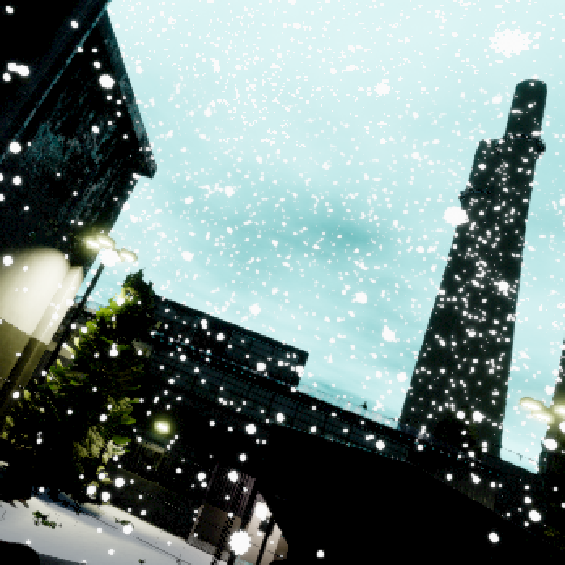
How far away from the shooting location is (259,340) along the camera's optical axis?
98.2 feet

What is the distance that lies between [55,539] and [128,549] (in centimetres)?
341

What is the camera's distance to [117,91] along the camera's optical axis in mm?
20531

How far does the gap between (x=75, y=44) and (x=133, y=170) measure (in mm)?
11208

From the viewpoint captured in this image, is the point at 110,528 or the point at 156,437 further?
the point at 156,437

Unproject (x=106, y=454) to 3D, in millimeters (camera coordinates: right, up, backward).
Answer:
(-7464, -7059, -21850)

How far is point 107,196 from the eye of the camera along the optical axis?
25.0 meters

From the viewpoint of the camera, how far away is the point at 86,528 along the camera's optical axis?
57.4 feet

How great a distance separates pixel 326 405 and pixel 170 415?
7470mm

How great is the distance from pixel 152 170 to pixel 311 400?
1430 centimetres

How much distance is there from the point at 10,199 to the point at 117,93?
21.4ft

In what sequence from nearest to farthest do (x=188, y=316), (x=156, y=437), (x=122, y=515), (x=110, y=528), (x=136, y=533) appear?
(x=110, y=528)
(x=136, y=533)
(x=122, y=515)
(x=156, y=437)
(x=188, y=316)

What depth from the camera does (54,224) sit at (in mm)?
21065

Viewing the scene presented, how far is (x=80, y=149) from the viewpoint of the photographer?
69.2 ft

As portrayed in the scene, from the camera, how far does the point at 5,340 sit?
20.8 m

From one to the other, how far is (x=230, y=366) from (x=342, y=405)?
6.70 m

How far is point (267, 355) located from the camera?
29775 mm

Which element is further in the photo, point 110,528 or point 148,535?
point 148,535

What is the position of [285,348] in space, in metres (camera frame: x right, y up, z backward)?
(0.02, -3.58, -29.80)

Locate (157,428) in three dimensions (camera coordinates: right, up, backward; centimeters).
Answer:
(-608, -684, -2514)

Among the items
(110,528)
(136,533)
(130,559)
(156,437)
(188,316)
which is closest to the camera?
(130,559)

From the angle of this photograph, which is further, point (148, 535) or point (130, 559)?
point (148, 535)

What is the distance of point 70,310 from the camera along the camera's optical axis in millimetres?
26768
